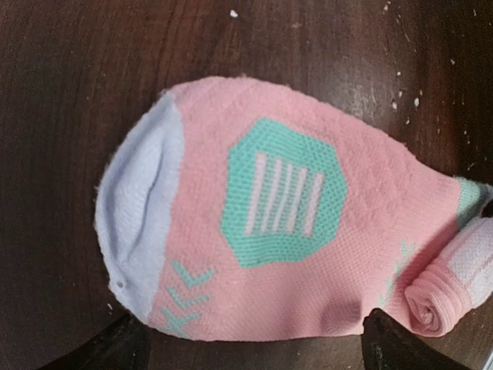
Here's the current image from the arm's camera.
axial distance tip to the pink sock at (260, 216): 0.3 in
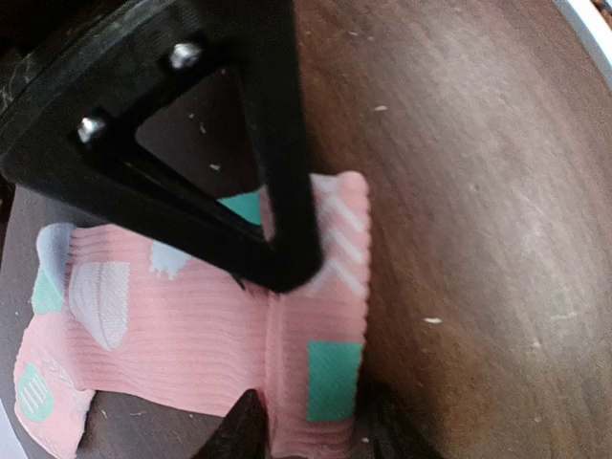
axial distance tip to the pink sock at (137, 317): 1.1 in
